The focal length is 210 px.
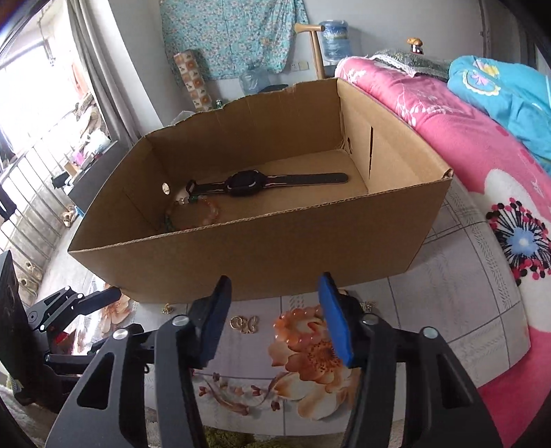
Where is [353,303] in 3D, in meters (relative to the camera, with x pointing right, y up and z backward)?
(0.035, -0.035, -0.086)

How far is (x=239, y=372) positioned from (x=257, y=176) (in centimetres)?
22.6

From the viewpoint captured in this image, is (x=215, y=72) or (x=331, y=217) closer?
(x=331, y=217)

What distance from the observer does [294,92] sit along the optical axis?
0.24 meters

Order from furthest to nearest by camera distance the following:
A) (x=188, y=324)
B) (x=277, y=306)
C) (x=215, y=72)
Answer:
(x=215, y=72)
(x=277, y=306)
(x=188, y=324)

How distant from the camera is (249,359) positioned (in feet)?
0.49

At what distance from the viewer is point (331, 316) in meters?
0.09

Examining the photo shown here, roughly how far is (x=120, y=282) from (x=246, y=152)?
0.24 meters

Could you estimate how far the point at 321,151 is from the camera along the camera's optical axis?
303 mm

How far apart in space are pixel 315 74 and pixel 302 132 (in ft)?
6.13

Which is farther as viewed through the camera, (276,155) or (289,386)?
(276,155)

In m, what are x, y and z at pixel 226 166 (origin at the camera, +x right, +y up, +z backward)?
(-0.076, 0.089, -0.320)

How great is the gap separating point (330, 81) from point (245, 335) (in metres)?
0.30

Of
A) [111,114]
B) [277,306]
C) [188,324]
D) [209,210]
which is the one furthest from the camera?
[111,114]

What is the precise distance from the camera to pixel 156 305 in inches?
7.96

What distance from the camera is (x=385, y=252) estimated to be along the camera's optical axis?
130mm

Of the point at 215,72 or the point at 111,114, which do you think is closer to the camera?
the point at 111,114

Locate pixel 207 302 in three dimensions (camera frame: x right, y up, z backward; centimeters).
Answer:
(-3.0, -3.5, -8.8)

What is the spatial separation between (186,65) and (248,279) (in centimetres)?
201.2

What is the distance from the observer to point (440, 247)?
158mm

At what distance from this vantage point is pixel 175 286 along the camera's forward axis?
15.9 centimetres

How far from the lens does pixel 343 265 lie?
0.14 meters

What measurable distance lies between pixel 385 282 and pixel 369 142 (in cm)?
13.8
